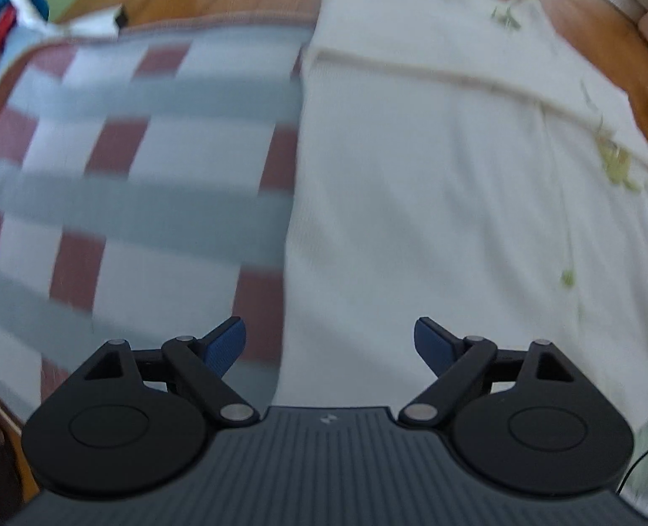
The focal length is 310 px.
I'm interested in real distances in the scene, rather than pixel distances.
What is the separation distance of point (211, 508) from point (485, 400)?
2.56 inches

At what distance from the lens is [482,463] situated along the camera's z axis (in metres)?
0.045

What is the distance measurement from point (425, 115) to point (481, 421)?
0.245 metres

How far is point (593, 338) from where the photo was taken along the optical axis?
20.4cm

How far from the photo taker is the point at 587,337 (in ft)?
0.667

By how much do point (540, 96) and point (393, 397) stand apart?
0.347 metres

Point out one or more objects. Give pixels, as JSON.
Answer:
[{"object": "cream-white shirt", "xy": [428, 191]}, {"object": "rug", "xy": [134, 166]}]

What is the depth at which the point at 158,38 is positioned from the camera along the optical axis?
259mm

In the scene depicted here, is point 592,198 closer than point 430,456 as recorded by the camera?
No

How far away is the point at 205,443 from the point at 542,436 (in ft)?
0.242

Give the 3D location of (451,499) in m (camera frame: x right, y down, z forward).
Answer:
(0.022, 0.041, 0.040)

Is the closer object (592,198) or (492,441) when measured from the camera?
(492,441)

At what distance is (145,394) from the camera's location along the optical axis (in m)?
0.066

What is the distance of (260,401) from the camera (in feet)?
0.658

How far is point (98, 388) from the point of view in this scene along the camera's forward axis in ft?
0.210

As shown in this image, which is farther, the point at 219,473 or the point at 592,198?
the point at 592,198

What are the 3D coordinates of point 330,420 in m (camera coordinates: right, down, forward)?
(0.001, 0.035, 0.063)

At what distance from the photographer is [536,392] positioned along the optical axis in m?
0.063
